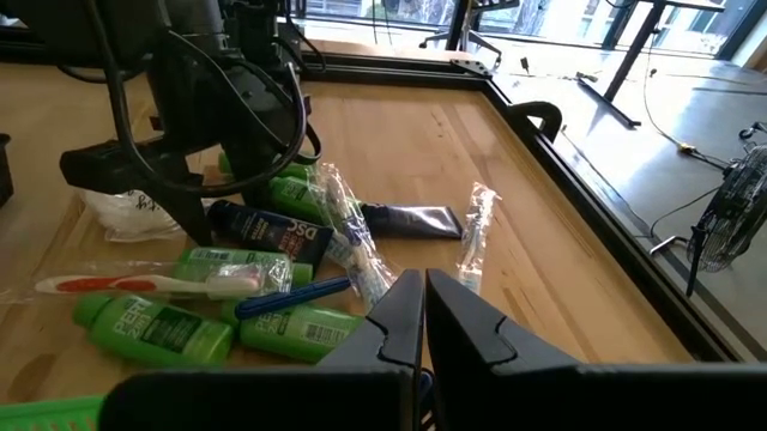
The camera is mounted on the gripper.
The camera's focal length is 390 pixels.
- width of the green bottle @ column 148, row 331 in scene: 3.6 cm
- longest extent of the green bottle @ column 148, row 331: 10.6 cm
